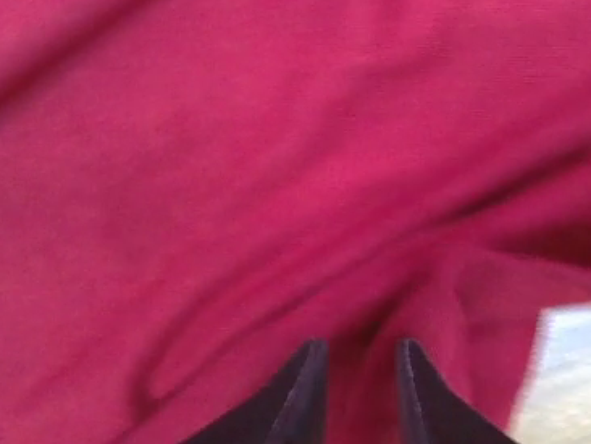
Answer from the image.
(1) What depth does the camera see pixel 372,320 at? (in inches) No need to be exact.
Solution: 7
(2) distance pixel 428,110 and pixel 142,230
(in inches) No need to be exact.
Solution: 3
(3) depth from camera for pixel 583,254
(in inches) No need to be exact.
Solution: 7
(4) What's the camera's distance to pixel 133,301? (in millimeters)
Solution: 180
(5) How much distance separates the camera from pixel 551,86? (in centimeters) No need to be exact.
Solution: 17
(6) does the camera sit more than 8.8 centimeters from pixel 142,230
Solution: yes
